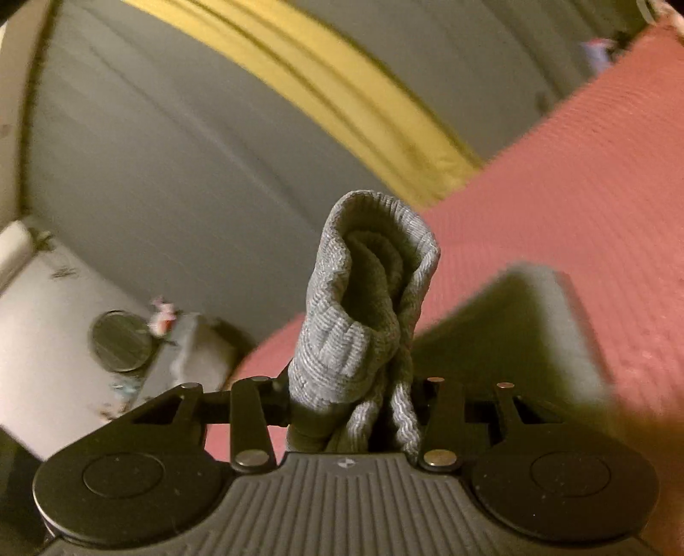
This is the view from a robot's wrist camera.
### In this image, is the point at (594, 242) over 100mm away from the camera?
Yes.

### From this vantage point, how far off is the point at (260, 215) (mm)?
Looks like 1347mm.

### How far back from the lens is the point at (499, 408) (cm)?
I'd say 7cm.

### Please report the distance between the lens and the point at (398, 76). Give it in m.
Maybe 0.88m.

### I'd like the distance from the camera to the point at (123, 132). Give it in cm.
Maybe 115cm.

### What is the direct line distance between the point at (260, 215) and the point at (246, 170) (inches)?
Looks like 9in.

